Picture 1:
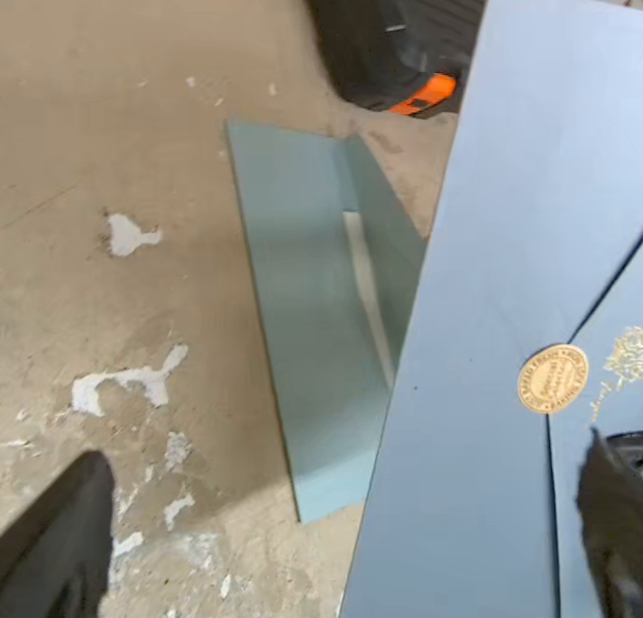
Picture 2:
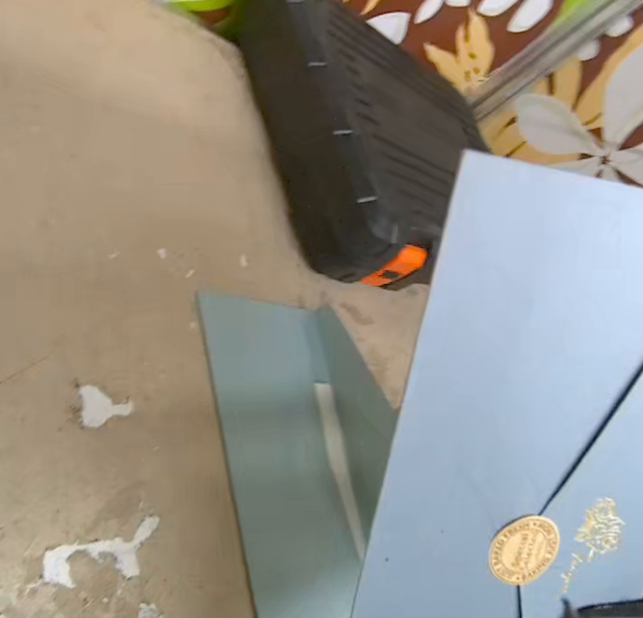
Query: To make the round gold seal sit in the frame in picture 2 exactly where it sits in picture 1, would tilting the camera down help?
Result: yes
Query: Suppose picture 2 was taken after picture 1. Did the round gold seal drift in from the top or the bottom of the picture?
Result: the top
